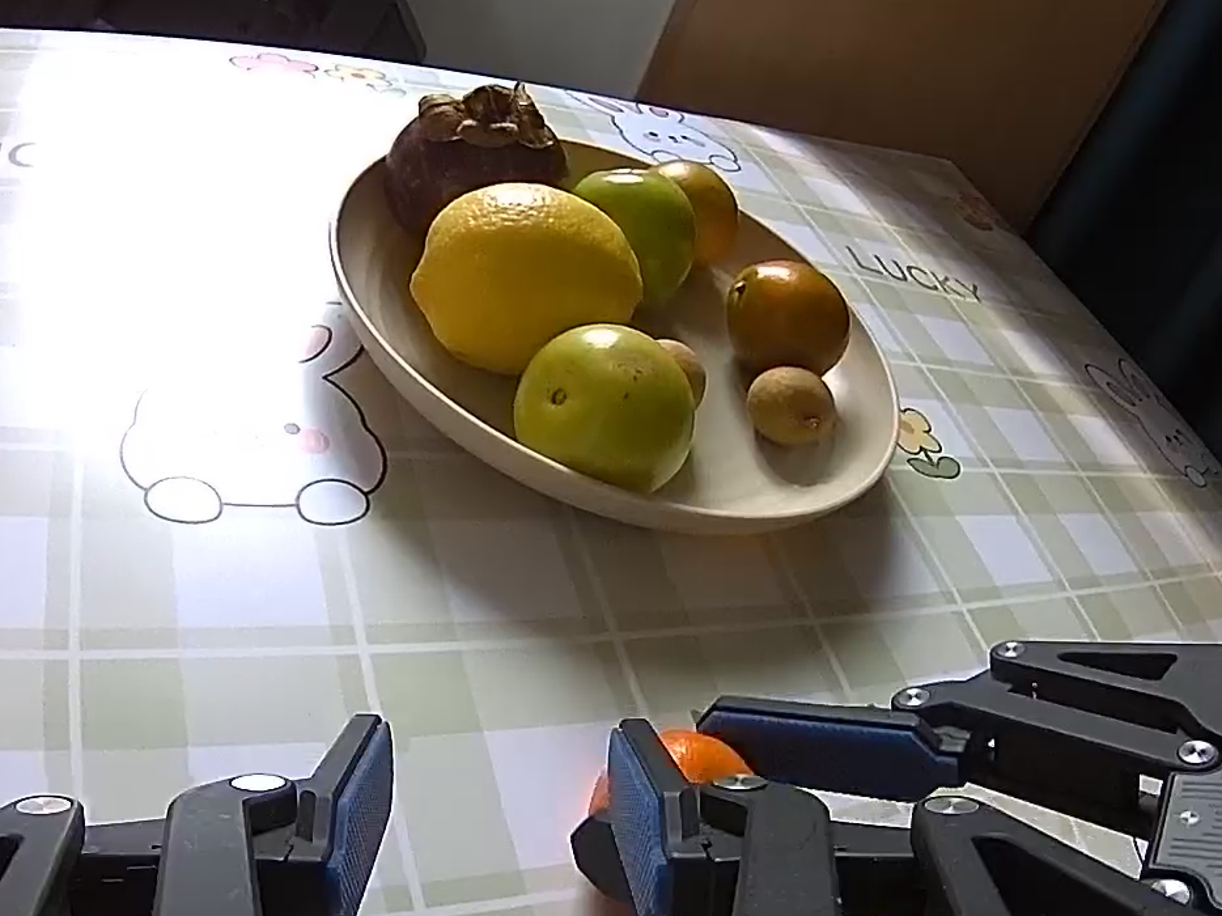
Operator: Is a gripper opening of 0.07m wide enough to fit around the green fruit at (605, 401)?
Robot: Yes.
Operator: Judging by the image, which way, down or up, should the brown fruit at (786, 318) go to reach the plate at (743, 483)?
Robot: Down.
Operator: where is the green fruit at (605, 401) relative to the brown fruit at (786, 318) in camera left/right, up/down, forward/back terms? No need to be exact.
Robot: Left 0.07m, then down 0.03m, then back 0.07m.
